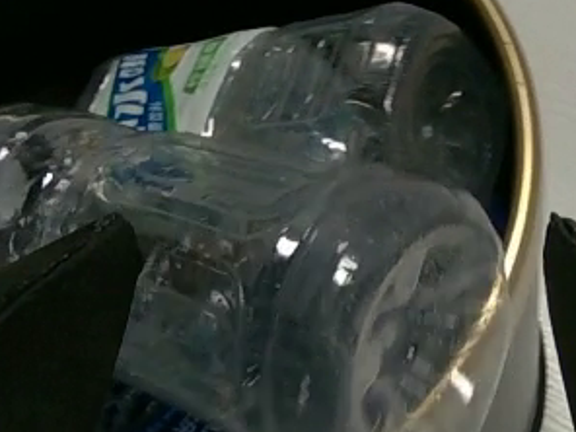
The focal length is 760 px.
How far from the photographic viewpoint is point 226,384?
20.0cm

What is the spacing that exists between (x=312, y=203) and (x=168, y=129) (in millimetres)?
70

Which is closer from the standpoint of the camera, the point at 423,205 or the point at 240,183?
the point at 423,205

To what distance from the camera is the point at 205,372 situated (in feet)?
0.670

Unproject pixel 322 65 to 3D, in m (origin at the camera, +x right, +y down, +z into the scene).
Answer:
(0.010, -0.044, 0.221)

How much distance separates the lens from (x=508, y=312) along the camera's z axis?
0.182 meters

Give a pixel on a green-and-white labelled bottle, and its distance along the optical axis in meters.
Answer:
[236, 80], 0.235 meters

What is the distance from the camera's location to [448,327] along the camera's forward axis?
0.181 m

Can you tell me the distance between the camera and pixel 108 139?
23.3 cm

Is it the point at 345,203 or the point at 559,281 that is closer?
the point at 559,281

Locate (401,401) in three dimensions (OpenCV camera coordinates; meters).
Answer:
(0.027, 0.043, 0.179)

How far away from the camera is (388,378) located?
0.591ft

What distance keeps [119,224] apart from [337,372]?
0.214 feet

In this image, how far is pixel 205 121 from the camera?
9.27 inches

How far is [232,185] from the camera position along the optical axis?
21.0 cm

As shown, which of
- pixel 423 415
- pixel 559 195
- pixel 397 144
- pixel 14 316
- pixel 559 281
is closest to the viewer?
pixel 14 316

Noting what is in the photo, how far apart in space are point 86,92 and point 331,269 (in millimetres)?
149

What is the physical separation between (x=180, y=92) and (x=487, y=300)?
0.124 m

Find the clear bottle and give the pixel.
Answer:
(314, 253)
